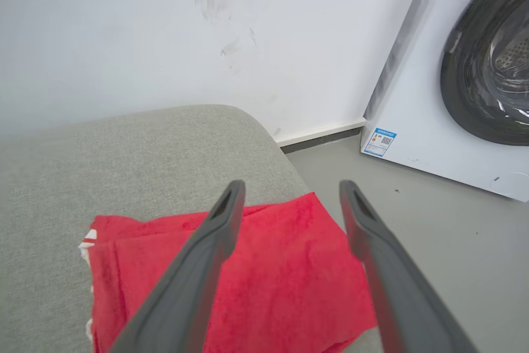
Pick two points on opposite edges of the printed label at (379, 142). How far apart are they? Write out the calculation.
Real size ≈ 9.6 cm
Edge pixels: (373, 154), (386, 130)
Size in pixels = √((386 − 373)² + (154 − 130)²) = 27 px
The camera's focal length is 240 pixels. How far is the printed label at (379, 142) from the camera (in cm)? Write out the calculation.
Depth = focal length × real size ÷ size in pixels = 240 × 9.6 ÷ 27 = 85.3 cm
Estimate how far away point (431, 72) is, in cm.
65.0
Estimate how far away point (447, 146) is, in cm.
78.5
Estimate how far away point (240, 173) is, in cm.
29.5
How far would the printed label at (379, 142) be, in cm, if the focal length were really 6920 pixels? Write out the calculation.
Depth = focal length × real size ÷ size in pixels = 6920 × 9.6 ÷ 27 = 2460.4 cm
